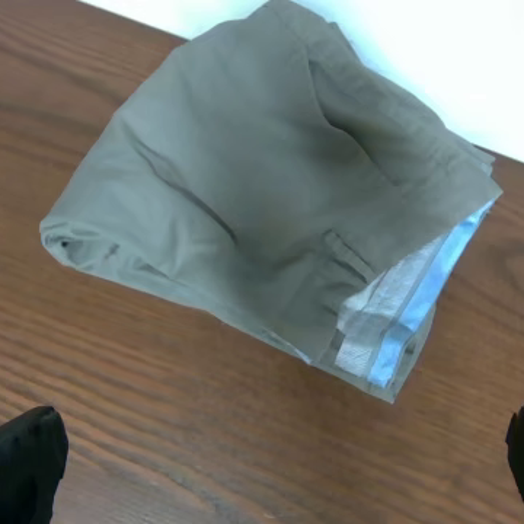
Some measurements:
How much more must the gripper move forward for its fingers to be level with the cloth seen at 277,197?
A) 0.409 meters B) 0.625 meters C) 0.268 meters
C
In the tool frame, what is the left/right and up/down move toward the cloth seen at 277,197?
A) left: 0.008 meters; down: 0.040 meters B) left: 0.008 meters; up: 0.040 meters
A
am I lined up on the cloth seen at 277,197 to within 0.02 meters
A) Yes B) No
B
